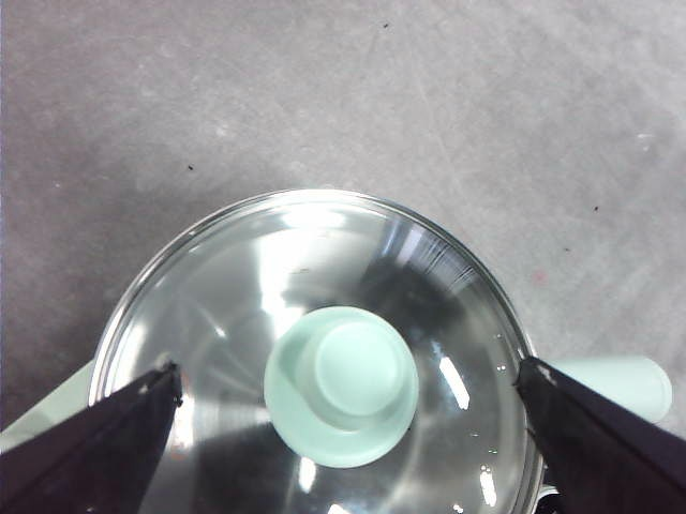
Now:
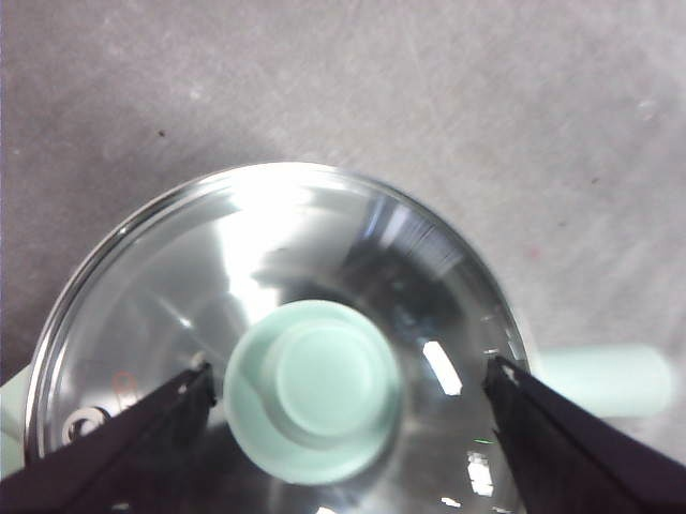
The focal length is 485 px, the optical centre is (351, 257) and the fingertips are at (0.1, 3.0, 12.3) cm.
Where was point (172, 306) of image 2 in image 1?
[210, 316]
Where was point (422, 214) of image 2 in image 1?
[438, 234]
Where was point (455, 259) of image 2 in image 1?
[469, 277]
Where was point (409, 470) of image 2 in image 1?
[429, 459]
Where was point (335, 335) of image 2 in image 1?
[364, 331]
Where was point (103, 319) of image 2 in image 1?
[153, 326]
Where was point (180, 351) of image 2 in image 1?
[211, 359]
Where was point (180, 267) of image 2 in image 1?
[220, 281]
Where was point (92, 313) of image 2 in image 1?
[145, 320]
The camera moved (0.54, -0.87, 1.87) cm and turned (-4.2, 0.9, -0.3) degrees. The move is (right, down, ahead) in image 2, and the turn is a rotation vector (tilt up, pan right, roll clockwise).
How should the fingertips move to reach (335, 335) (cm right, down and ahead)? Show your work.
Match in image 1: (364, 331)
Lens distortion: small
Corrected for the turn = (364, 331) rotated by (4.2, -0.9, 0.3) degrees = (356, 295)
Parallax in y = 295 - 335 = -40 px
Pixels from centre = 295 - 257 = 38 px
Depth = (focal length · move down - pixels from centre · move ahead) / parallax = (485 · (-0.87) - 38 · 1.87) / (-40) = (-421.95 - 71.06) / (-40) = -493.01 / (-40) = 12.3 cm
Right of the camera = (x - centre x) · depth / focal length = (335 - 351) · 12.3 / 485 = -0.4 cm
Down from the camera = (y - centre y) · depth / focal length = (335 - 257) · 12.3 / 485 = 2.0 cm
From the fingertips = (right, down, depth) - fingertips = (-0.4, 2.0, 12.3) - (0.1, 3.0, 12.3) = (-0.5, -1.0, 0.0) cm
Between the fingers? yes
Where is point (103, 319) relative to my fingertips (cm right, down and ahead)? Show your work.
Match in image 1: (153, 326)
Lens distortion: small
Corrected for the turn = (153, 326) rotated by (4.2, -0.9, 0.3) degrees = (145, 289)
Parallax in x = 145 - 103 = 42 px
Pixels from centre = 145 - 351 = -206 px
Depth = (focal length · move right - pixels from centre · move ahead) / parallax = (485 · 0.54 - (-206) · 1.87) / 42 = (261.9 - (-385.22)) / 42 = 647.12 / 42 = 15.4 cm
Right of the camera = (x - centre x) · depth / focal length = (103 - 351) · 15.4 / 485 = -7.9 cm
Down from the camera = (y - centre y) · depth / focal length = (319 - 257) · 15.4 / 485 = 2.0 cm
From the fingertips = (right, down, depth) - fingertips = (-7.9, 2.0, 15.4) - (0.1, 3.0, 12.3) = (-8.0, -1.0, 3.1) cm
Between the fingers? no
